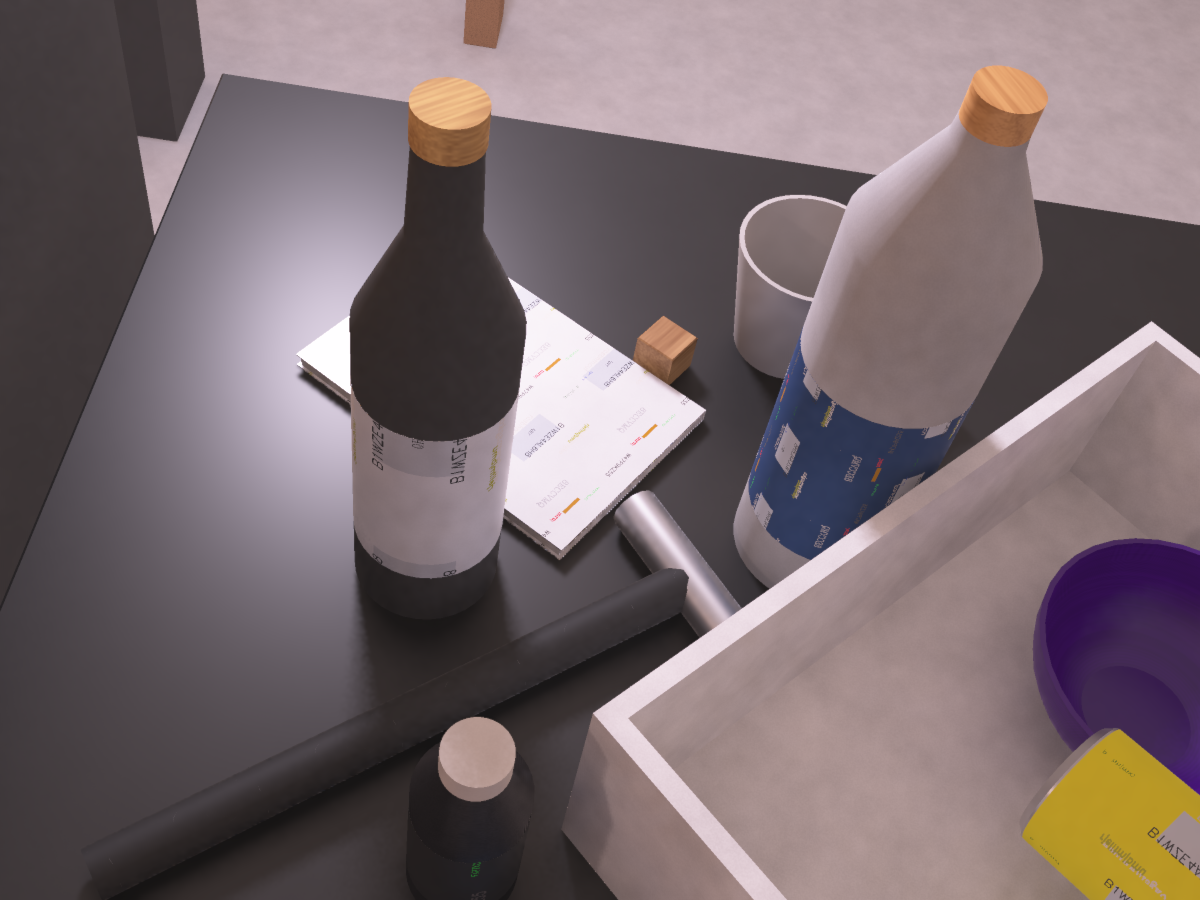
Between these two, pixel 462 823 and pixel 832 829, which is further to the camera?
pixel 832 829

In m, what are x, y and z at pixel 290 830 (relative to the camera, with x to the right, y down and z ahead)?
(-0.143, 0.176, 0.624)

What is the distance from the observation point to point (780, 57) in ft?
8.65

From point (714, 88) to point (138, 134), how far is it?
3.415 ft

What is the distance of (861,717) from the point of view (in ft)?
2.29

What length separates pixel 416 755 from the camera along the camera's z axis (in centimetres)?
65.5

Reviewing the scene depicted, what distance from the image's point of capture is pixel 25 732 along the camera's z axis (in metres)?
0.64

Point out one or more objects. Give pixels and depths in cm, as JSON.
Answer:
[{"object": "hammer", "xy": [426, 706], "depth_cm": 64.4}]

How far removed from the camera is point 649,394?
805 mm

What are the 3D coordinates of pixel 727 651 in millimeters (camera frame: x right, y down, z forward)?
(55, 87, 581)

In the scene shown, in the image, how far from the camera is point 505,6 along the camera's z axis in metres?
2.62

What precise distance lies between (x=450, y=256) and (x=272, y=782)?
0.26 meters

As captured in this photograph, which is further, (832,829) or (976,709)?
(976,709)

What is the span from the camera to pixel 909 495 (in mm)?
640

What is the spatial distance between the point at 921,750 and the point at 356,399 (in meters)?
0.34

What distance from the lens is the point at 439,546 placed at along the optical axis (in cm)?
65.0

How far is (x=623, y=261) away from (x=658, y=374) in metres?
0.11

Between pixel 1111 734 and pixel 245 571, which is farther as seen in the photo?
pixel 245 571
